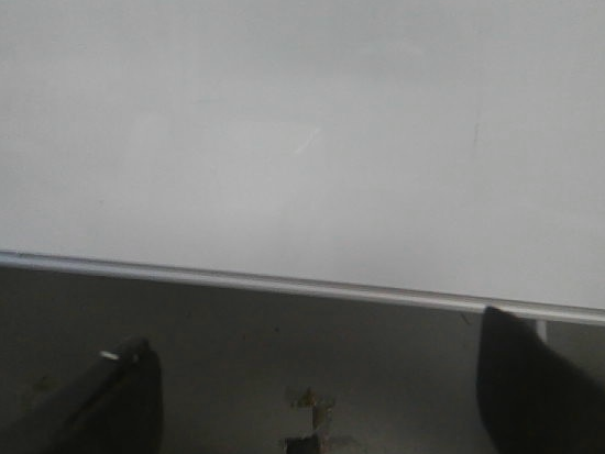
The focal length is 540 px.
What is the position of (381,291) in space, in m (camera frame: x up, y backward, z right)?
(-0.052, -0.435, 0.063)

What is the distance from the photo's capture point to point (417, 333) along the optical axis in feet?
3.577

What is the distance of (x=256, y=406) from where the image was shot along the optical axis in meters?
1.063

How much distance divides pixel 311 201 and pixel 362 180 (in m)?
0.041

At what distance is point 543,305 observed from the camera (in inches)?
16.54

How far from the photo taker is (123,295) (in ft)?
3.795

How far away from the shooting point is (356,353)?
1.084 meters

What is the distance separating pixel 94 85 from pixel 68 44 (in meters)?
0.027

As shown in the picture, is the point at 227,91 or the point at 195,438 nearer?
the point at 227,91

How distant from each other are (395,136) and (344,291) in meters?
0.147

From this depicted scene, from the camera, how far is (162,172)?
0.386 metres

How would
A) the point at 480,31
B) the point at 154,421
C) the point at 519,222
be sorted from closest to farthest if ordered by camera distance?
the point at 154,421
the point at 480,31
the point at 519,222

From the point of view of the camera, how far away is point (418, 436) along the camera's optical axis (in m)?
1.026

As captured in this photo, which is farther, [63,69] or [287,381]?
[287,381]

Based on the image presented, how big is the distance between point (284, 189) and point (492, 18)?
0.170 m

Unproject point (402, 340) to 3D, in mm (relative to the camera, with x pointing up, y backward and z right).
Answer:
(-227, -1088, 200)

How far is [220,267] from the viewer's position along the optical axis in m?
0.442

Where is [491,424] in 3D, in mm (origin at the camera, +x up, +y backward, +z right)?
(-40, -109, 38)

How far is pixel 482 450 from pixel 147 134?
0.915 m

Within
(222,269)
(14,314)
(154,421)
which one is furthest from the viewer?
(14,314)

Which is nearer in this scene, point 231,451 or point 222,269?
point 222,269

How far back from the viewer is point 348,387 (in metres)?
1.063

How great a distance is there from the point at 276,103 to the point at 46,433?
28.2 centimetres
